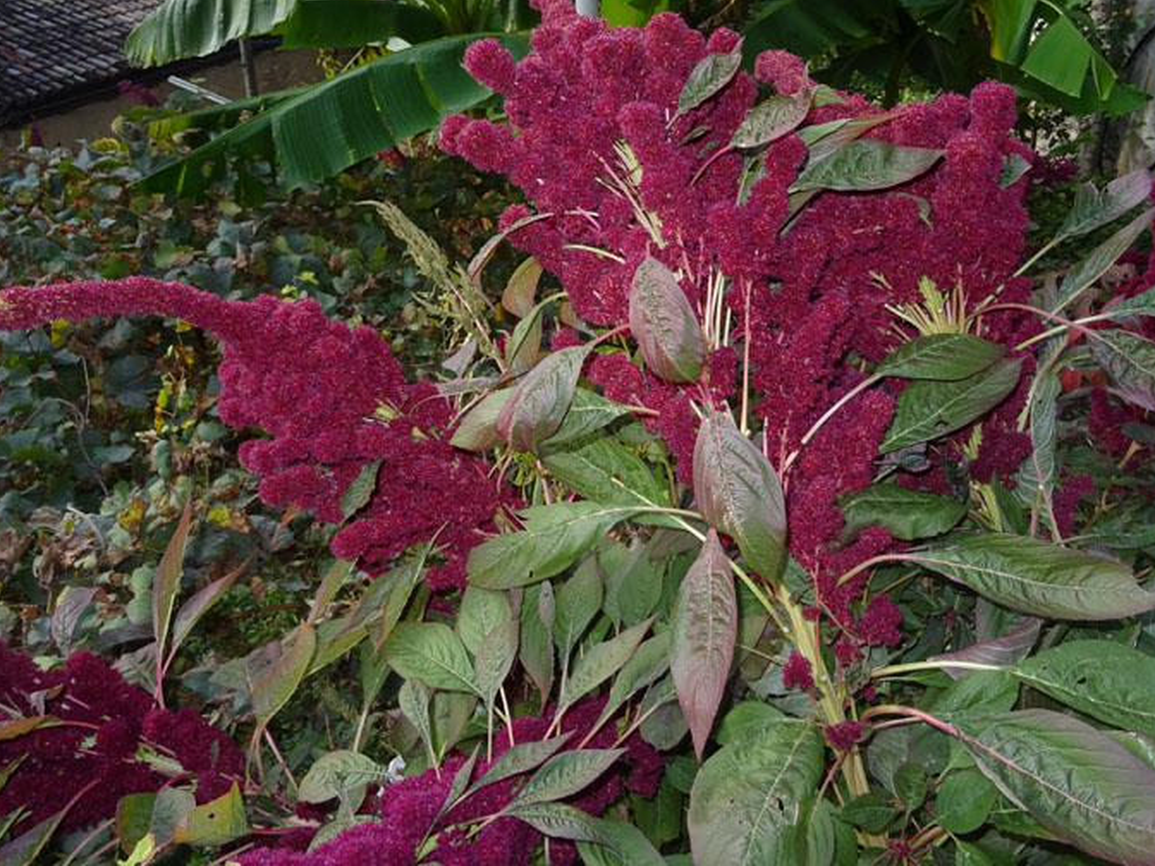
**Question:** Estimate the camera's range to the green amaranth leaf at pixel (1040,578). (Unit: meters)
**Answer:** 0.758 m

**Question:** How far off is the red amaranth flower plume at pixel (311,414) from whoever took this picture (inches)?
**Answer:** 34.0 in

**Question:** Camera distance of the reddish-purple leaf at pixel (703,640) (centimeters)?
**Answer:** 72.3 cm

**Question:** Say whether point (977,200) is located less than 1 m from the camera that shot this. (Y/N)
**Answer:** Y

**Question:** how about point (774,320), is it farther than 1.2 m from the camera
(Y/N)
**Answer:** N

